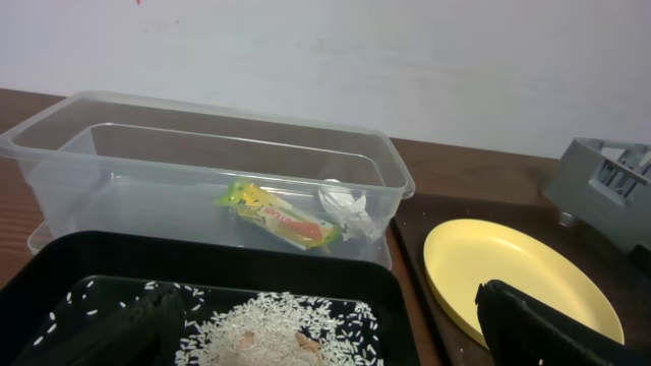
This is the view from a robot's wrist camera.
1. Find the distance between the snack wrapper at (306, 232) and the camera.
Options: 29.0 cm | 49.4 cm | 17.0 cm
29.0 cm
2. Relative to my gripper, is the snack wrapper at (306, 232) on the left or the right?
Options: left | right
left
3. Does the yellow plate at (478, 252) lie on the left-hand or right-hand side of the gripper?
Options: left | right
right
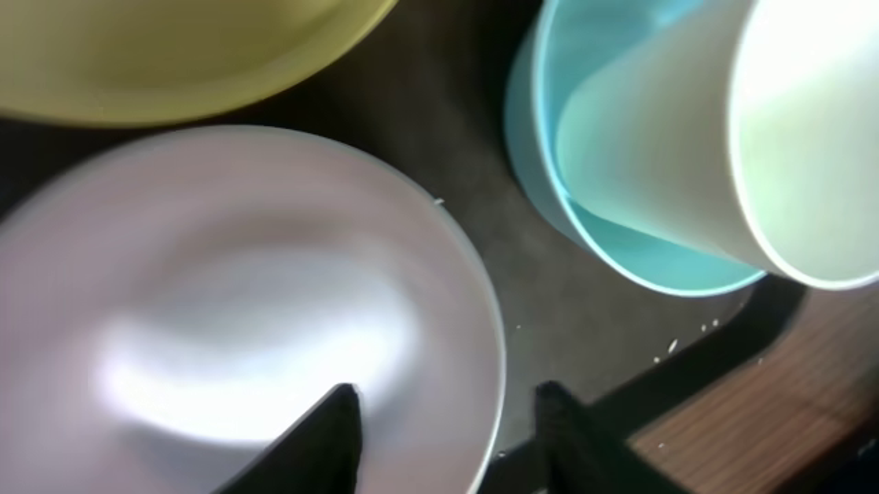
4. Find the distance between the yellow plate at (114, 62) and the camera.
Options: 8.6 cm | 12.3 cm
12.3 cm
5. Relative to my gripper, is the yellow plate on the left or the right?
Options: left | right
left
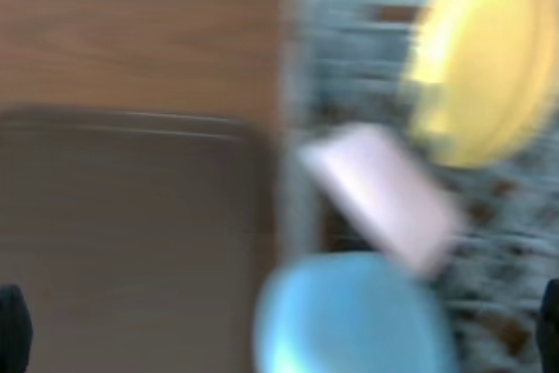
6. Find the distance between the brown tray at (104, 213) and the camera.
Options: 45.1 cm | 22.3 cm | 91.4 cm
45.1 cm
7. Relative to my gripper, is the yellow plate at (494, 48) on the left or the right?
Options: left | right
right
